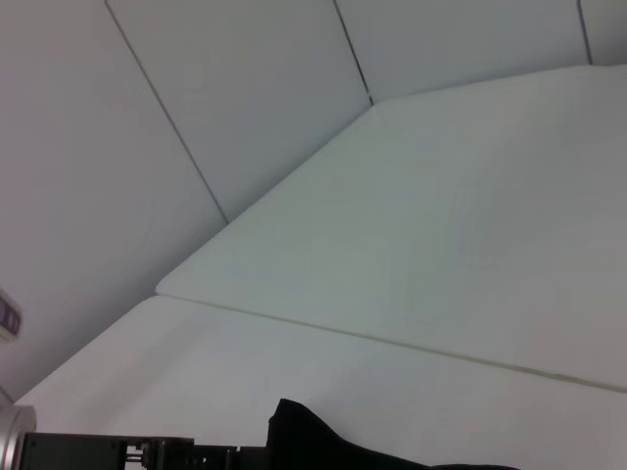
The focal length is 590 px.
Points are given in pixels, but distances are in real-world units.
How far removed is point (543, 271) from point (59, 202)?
593 mm

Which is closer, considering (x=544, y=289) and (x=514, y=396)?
(x=514, y=396)

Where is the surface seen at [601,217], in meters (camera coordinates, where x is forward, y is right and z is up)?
(0.537, 0.252, 0.017)

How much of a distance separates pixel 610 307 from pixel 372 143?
0.560m

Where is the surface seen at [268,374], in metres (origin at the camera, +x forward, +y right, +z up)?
(0.541, -0.046, -0.125)

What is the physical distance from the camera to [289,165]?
1003 millimetres

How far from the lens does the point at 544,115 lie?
773mm

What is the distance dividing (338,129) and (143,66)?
14.59 inches

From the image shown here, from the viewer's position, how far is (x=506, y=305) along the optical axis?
19.25 inches

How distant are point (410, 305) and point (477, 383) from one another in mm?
123

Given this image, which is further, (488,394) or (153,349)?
(153,349)

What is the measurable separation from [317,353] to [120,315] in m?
0.417

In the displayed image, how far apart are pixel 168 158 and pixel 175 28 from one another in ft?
0.590

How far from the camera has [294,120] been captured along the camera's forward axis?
996 mm

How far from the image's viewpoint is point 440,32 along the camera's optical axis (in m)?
0.940

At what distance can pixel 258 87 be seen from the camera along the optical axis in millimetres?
939

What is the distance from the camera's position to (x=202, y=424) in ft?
1.708

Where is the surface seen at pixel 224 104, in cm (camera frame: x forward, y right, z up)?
(90.5, -14.4, 20.2)

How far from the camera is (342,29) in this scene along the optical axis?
1030 mm

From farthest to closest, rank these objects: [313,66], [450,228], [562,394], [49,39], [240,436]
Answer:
1. [313,66]
2. [49,39]
3. [450,228]
4. [240,436]
5. [562,394]

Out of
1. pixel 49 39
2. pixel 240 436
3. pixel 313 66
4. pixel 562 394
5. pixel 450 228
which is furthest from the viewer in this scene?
pixel 313 66

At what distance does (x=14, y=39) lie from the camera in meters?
0.712
